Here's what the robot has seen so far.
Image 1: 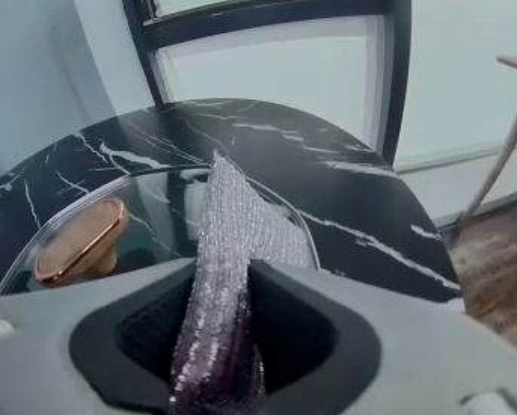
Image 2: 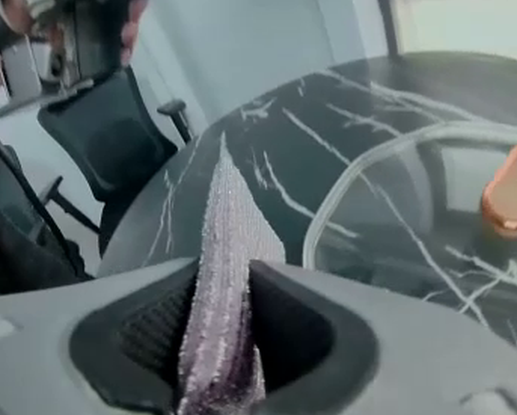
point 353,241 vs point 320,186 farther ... point 320,186
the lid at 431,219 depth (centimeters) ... 18.1
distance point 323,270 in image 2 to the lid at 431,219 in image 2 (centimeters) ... 10.4
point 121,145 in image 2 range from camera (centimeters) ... 94.6
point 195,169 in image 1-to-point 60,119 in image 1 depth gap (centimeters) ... 22.0
